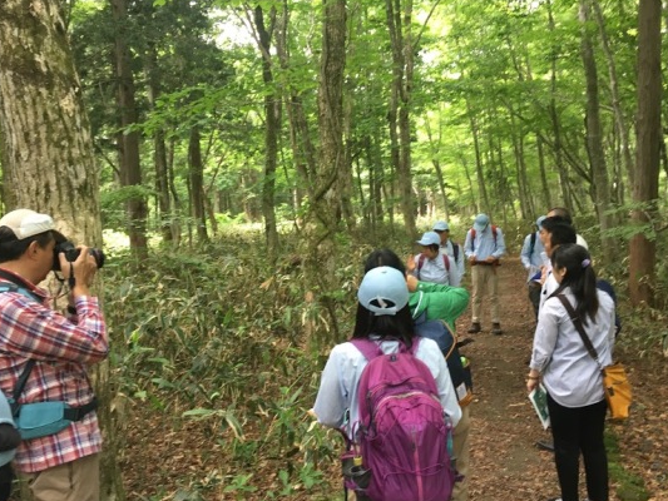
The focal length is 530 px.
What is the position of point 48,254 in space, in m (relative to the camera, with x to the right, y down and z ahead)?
(-1.38, 0.02, 2.53)

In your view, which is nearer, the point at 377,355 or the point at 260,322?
the point at 377,355

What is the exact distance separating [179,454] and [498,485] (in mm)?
3152

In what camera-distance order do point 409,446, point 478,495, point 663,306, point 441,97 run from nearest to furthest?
1. point 409,446
2. point 478,495
3. point 663,306
4. point 441,97

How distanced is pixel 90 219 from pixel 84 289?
69 cm

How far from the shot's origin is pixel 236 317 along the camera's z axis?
6.67 m

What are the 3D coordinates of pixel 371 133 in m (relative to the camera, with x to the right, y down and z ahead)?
(1.07, -3.37, 15.34)

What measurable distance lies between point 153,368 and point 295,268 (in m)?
2.53

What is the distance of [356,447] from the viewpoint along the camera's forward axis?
2.59 m

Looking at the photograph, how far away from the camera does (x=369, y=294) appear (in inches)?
102

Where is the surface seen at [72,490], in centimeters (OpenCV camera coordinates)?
(-125, 115, 252)

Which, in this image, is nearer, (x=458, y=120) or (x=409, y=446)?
(x=409, y=446)

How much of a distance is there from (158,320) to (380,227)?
13.9 metres

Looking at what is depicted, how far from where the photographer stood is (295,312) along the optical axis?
21.1ft

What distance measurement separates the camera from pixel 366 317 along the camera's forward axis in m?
2.68

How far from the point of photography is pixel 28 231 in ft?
7.97

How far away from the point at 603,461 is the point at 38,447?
141 inches

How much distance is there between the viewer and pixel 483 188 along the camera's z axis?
70.8 ft

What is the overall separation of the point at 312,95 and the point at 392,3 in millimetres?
3074

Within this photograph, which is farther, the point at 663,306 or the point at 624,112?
the point at 624,112

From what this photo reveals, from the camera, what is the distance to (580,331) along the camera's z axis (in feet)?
12.1

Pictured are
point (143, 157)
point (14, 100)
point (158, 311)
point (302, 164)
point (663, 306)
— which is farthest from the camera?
point (143, 157)

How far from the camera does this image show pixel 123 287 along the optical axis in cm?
598
